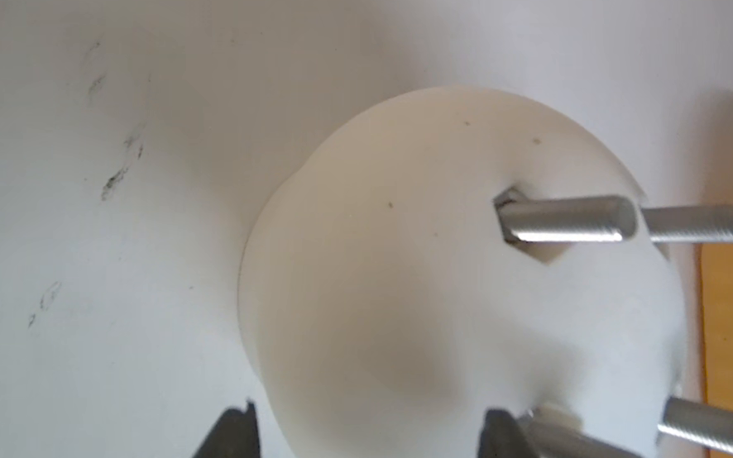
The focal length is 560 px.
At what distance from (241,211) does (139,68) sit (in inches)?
2.27

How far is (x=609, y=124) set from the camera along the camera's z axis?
0.297 metres

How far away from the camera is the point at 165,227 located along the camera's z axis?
18.7cm

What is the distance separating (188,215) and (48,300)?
0.046 meters

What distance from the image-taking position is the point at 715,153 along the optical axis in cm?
34.4

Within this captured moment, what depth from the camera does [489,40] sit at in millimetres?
258

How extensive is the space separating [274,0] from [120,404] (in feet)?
0.458

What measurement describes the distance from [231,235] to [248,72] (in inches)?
2.20

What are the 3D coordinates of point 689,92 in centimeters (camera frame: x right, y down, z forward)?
(20.2, -8.1, 33.6)

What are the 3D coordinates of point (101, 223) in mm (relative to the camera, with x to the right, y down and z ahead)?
(-83, -3, 177)

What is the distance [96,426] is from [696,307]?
12.02 inches

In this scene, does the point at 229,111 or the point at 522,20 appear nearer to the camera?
the point at 229,111

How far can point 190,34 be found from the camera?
189 mm

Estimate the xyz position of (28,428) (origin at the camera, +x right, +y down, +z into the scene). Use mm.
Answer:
(-96, 51, 170)

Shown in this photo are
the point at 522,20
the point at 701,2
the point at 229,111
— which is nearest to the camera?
the point at 229,111

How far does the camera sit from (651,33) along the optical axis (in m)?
0.319

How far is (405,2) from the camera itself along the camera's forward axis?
0.768ft

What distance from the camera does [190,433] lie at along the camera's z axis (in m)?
0.192

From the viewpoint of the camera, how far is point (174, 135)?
18.8cm

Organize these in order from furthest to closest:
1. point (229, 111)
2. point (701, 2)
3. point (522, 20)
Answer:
point (701, 2) → point (522, 20) → point (229, 111)

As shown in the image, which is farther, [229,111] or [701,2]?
[701,2]
